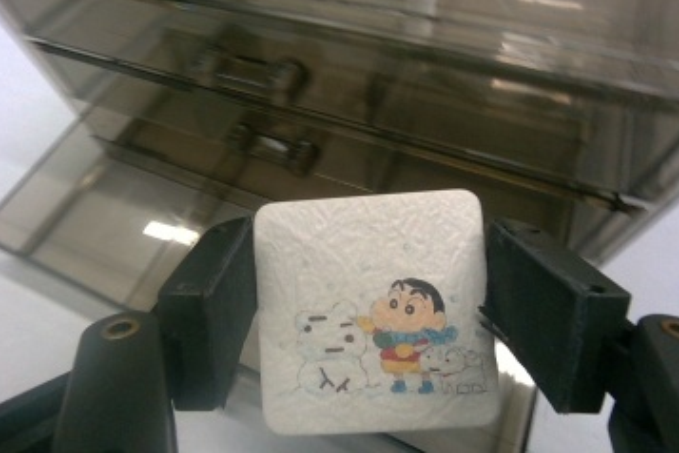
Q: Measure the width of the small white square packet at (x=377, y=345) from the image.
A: 4.5 centimeters
